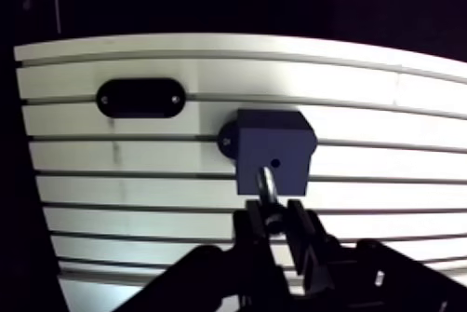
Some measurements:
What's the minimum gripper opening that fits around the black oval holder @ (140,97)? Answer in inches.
1.8in
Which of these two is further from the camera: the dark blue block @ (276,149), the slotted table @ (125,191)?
The slotted table
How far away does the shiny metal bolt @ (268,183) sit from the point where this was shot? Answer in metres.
0.194m
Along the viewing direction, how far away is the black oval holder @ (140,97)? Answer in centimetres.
39.0cm
